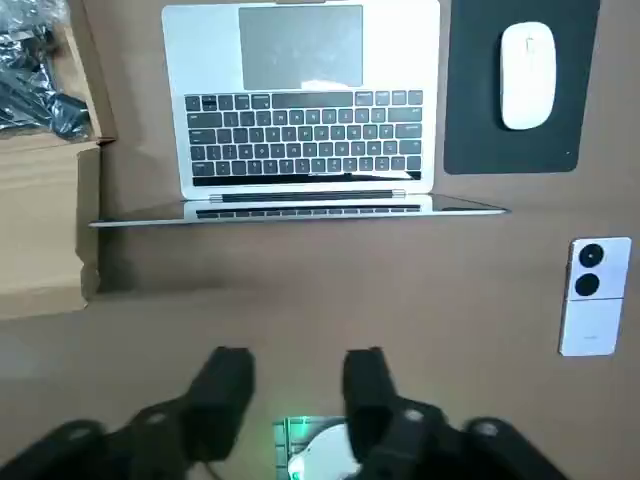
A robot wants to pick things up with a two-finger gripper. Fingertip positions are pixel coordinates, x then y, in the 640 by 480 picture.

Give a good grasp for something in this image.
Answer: [[486, 74], [558, 69]]

